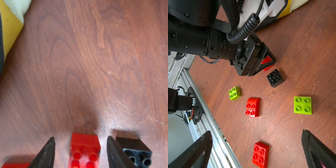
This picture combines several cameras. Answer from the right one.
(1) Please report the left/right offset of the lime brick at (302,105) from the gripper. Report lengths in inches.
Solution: right: 3.4
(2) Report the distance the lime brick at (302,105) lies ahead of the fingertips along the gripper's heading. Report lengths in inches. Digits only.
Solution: 3.4
